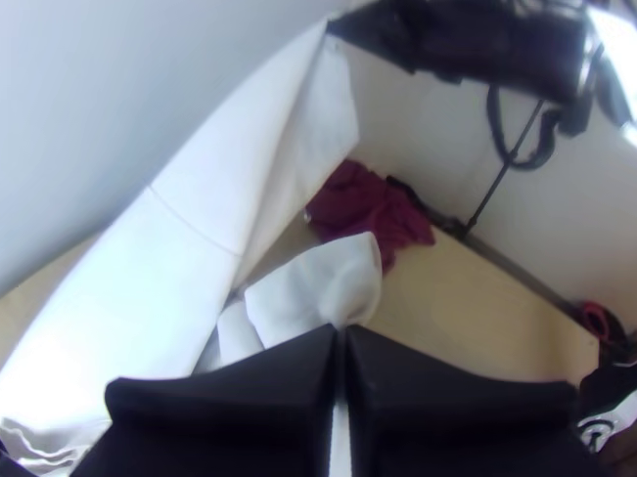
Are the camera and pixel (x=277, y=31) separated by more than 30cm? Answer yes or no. yes
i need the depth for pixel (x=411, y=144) roughly 180.4cm
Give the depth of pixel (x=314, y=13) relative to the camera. roughly 66.2cm
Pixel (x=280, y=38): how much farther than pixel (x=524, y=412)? roughly 60.5cm
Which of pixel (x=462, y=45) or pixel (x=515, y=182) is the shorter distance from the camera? pixel (x=462, y=45)
